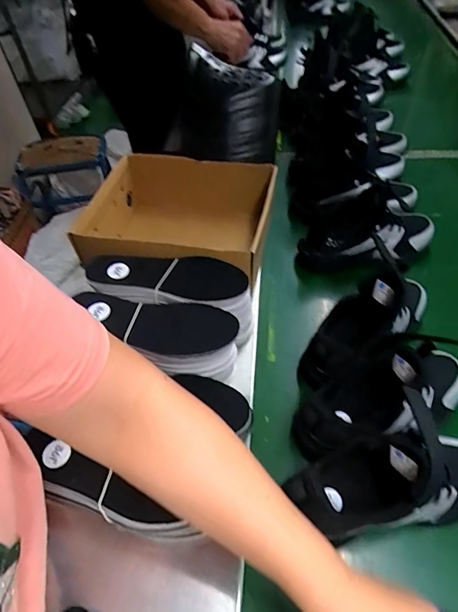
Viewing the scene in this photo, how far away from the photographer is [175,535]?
0.374 m

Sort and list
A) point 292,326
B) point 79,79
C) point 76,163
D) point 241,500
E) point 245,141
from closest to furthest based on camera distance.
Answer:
point 241,500, point 292,326, point 245,141, point 76,163, point 79,79

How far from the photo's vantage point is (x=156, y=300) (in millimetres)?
481

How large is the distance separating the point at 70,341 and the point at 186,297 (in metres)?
0.240

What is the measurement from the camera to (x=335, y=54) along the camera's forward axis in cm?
87.2

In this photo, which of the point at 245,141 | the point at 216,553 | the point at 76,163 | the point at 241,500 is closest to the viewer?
the point at 241,500

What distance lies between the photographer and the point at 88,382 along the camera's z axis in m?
0.244

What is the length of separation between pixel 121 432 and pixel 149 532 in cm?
16.5

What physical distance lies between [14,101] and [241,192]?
130.6 centimetres

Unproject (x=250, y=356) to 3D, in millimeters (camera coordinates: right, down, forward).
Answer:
(28, 67, 523)

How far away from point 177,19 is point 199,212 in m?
0.546

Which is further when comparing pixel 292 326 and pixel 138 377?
pixel 292 326

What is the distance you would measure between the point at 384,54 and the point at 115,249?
83.4 cm

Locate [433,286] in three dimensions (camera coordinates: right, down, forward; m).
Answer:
(0.333, -0.031, 0.639)

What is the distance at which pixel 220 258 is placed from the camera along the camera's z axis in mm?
514

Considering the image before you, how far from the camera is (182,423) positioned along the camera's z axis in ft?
0.905

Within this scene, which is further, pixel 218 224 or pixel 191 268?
pixel 218 224

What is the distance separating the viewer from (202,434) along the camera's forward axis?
0.277 m

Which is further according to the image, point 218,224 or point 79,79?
point 79,79

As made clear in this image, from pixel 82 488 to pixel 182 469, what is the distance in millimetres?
156

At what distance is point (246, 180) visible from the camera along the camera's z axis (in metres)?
0.627

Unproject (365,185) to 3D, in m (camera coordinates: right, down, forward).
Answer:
(0.226, -0.200, 0.650)

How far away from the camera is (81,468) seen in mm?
374
